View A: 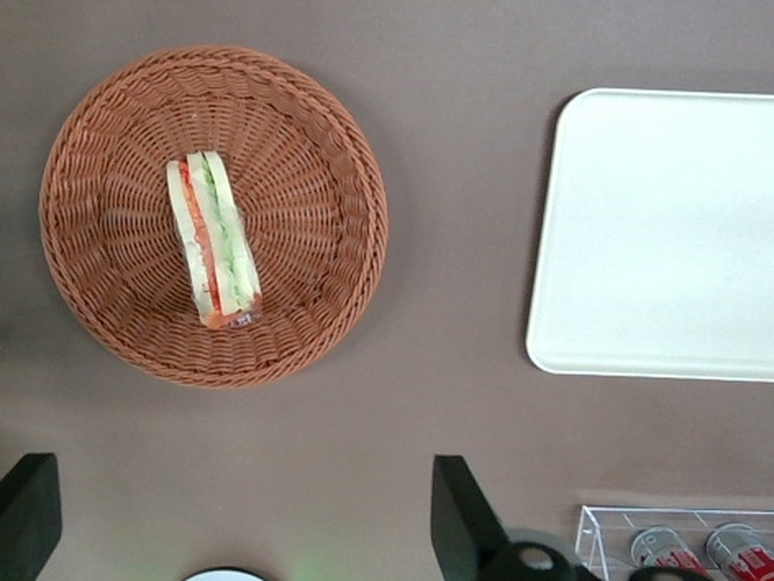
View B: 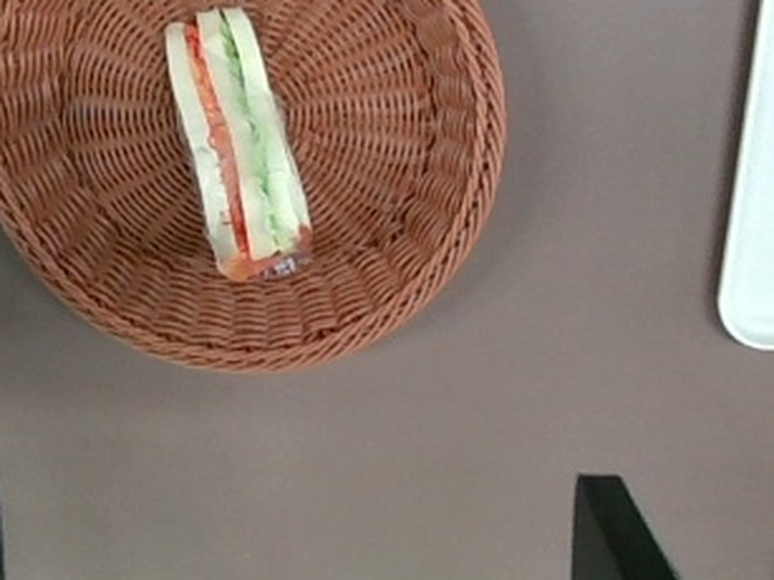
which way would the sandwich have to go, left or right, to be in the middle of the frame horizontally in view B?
right
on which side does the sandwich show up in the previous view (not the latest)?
left
